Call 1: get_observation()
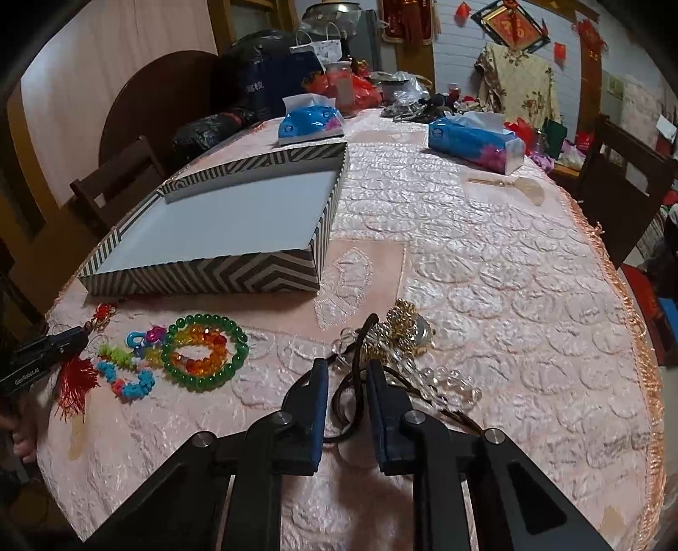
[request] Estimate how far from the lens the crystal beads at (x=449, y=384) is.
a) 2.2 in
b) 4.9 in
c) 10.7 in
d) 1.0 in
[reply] b
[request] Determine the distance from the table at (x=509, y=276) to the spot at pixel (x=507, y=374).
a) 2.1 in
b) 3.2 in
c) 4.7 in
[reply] b
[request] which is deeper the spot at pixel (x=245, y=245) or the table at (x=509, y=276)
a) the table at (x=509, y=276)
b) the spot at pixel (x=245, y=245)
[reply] b
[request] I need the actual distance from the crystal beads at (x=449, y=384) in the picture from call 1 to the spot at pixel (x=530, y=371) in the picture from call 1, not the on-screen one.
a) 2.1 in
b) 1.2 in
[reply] a
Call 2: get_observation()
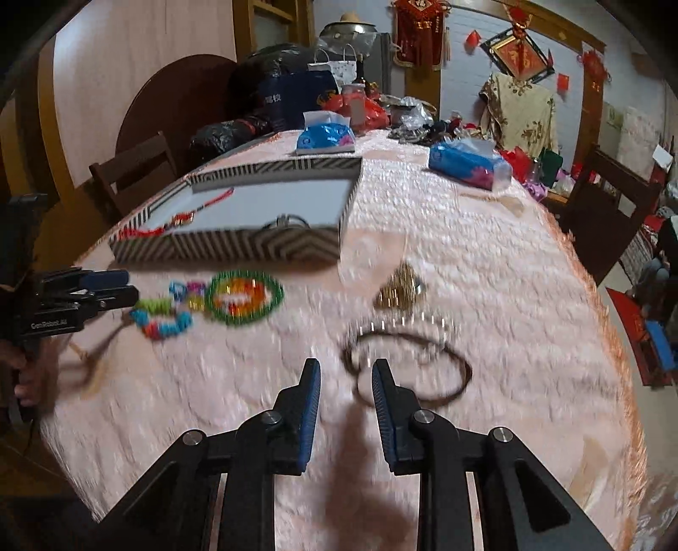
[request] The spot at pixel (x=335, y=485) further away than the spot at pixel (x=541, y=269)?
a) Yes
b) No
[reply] b
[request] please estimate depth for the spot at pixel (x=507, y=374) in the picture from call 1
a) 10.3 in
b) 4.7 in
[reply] b
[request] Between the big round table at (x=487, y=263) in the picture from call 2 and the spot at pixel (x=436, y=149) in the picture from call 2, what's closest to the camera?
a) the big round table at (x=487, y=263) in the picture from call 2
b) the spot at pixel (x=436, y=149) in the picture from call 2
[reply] a
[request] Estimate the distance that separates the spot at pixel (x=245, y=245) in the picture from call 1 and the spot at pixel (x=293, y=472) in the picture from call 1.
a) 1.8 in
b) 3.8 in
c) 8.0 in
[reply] c
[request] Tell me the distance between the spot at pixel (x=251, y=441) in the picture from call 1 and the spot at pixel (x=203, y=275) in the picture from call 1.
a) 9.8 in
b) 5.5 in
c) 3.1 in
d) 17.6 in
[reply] b
